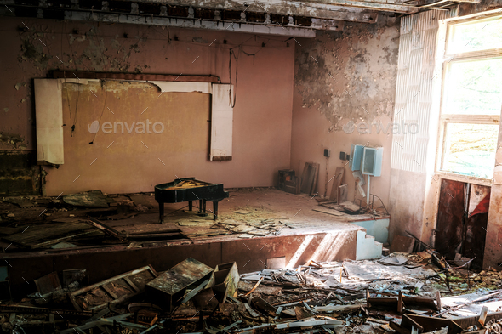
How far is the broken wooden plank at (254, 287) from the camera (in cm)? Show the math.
Opposite edges: (263, 277), (245, 296)
Physical size: about 39.7 cm
Size in the image = sqrt((263 - 245)^2 + (296 - 277)^2) = 26 px
Focal length: about 410 px
Depth = focal length * physical size / size in the image = 410 * 39.7 / 26 = 626.0 cm
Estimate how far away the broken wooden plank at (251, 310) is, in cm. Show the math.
Opposite edges: (243, 303), (257, 316)
Physical size: about 24.7 cm
Size in the image = sqrt((257 - 243)^2 + (316 - 303)^2) = 19 px
Depth = focal length * physical size / size in the image = 410 * 24.7 / 19 = 533.0 cm
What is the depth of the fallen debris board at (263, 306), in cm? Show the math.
Opposite edges: (251, 298), (276, 315)
Physical size: about 39.8 cm
Size in the image = sqrt((276 - 251)^2 + (315 - 298)^2) = 30 px
Depth = focal length * physical size / size in the image = 410 * 39.8 / 30 = 543.9 cm
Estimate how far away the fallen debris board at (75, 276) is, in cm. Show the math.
Opposite edges: (62, 277), (87, 277)
Physical size: about 35.1 cm
Size in the image = 87 - 62 = 25 px
Depth = focal length * physical size / size in the image = 410 * 35.1 / 25 = 575.6 cm
